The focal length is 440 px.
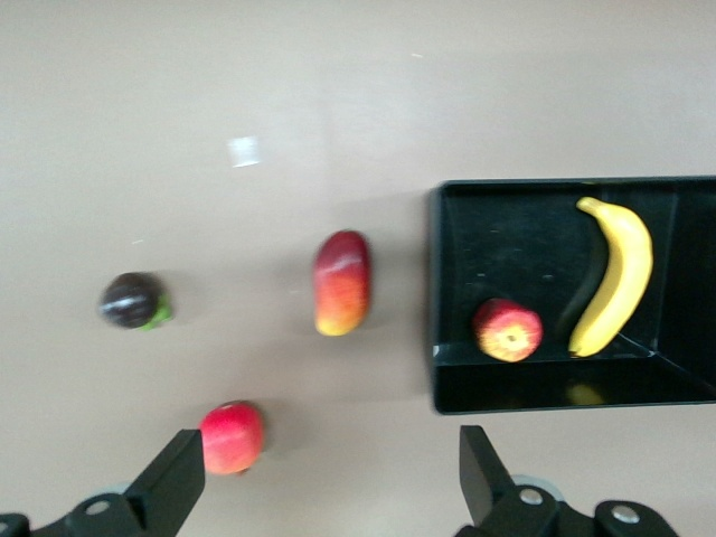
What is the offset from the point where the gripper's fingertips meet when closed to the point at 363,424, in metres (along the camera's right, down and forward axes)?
(0.012, 0.133, 0.394)

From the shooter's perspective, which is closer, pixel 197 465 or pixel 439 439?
pixel 197 465

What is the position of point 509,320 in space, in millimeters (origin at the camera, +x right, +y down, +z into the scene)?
(162, 52, 473)

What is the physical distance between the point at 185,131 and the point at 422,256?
29.9 centimetres

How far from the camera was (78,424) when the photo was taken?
0.542 metres

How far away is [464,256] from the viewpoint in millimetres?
515

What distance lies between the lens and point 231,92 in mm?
462

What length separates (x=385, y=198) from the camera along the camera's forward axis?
495mm

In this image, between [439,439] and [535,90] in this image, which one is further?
[439,439]

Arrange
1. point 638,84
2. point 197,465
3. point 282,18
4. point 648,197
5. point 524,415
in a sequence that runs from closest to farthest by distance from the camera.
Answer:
1. point 197,465
2. point 282,18
3. point 638,84
4. point 648,197
5. point 524,415

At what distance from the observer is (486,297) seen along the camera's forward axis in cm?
52.9

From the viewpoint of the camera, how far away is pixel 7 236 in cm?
48.7

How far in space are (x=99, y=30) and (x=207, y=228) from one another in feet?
0.745

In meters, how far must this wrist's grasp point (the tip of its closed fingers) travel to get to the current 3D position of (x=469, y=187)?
0.334

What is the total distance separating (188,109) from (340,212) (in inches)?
7.76

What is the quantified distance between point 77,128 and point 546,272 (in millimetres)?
557

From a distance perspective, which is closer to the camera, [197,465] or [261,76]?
[197,465]

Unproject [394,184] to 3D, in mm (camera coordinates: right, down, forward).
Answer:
(37, -101, 492)

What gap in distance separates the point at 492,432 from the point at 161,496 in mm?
529

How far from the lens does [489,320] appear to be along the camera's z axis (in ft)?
1.577

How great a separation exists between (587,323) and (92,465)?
2.136ft

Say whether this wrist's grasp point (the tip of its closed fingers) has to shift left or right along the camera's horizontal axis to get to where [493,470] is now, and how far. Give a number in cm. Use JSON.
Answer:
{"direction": "right", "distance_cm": 4.7}

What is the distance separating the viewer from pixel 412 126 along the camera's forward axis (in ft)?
1.572

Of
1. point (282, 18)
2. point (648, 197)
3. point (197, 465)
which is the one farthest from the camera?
point (648, 197)

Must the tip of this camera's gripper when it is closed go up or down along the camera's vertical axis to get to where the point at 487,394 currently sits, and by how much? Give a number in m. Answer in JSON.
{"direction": "down", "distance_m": 0.073}

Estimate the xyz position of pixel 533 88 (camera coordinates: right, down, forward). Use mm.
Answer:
(189, -204, 475)

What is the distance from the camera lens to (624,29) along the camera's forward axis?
1.525 ft
